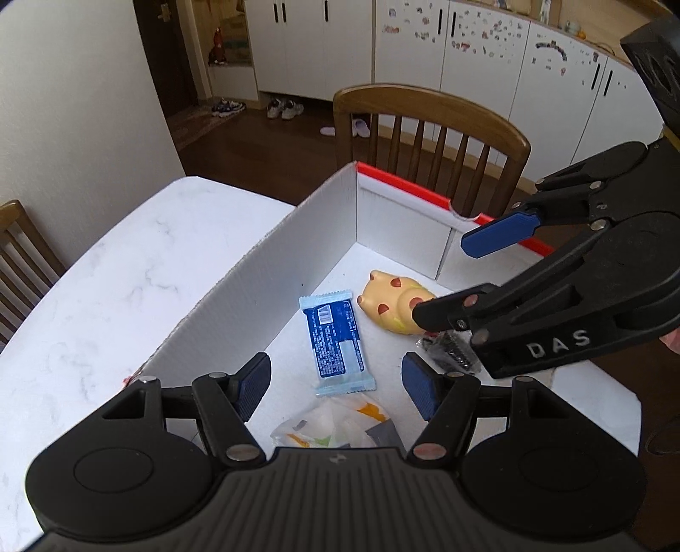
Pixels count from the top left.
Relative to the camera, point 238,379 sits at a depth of 107 millimeters.
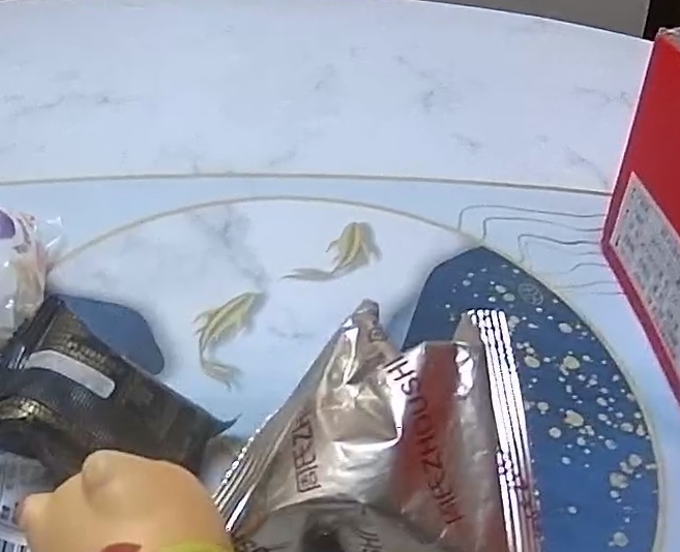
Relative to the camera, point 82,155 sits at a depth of 374 millimeters.
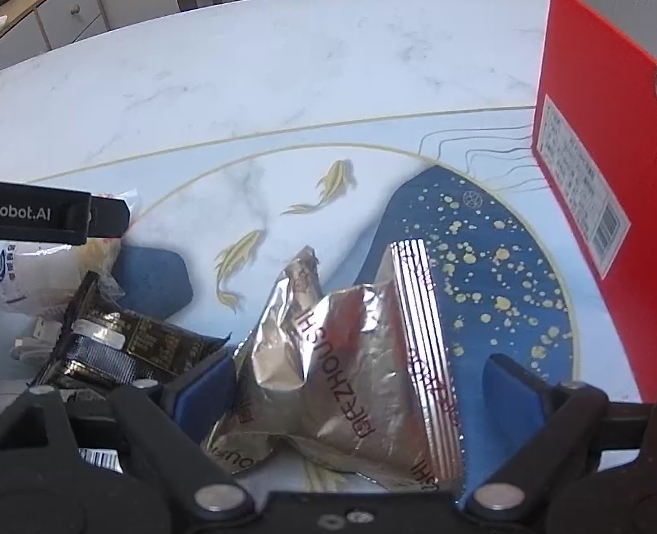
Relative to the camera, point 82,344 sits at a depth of 164 millimeters.
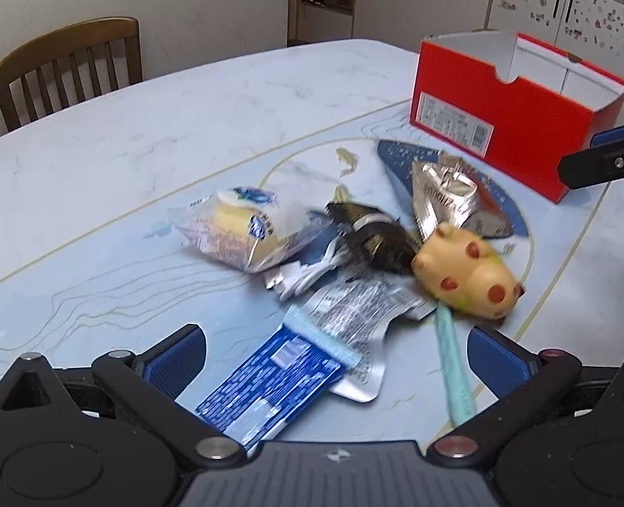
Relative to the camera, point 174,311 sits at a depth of 260 millimeters.
